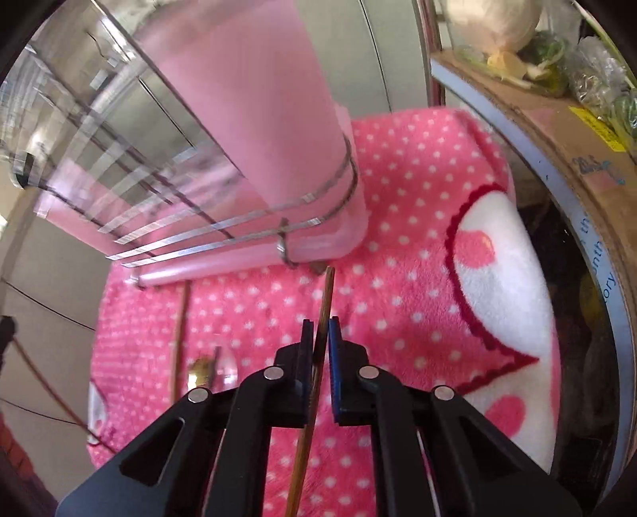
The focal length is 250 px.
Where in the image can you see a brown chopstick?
[325, 290]

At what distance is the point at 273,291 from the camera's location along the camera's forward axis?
0.18 m

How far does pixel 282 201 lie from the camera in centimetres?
12.9

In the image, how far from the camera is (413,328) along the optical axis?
134 millimetres

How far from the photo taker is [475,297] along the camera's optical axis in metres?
0.13

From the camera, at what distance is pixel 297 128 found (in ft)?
0.29

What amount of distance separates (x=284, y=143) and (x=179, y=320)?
0.19m

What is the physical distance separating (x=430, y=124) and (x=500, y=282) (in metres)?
0.16

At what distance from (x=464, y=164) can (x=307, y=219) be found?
0.13 metres

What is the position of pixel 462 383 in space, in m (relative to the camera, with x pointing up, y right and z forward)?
(-0.067, 0.079, 0.108)

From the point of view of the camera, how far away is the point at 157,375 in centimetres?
17.9

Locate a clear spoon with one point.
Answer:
(207, 370)

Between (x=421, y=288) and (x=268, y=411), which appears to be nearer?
(x=268, y=411)

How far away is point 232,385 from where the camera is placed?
6.00 inches

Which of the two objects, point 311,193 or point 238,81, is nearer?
point 238,81

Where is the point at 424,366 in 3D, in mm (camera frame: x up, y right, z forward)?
(-59, 59, 121)

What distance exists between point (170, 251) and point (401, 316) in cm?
18.6

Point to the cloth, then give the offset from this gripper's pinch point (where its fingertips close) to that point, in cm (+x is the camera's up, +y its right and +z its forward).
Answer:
[398, 222], offset (6.5, 5.5, 3.9)

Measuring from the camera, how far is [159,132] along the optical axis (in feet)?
2.40
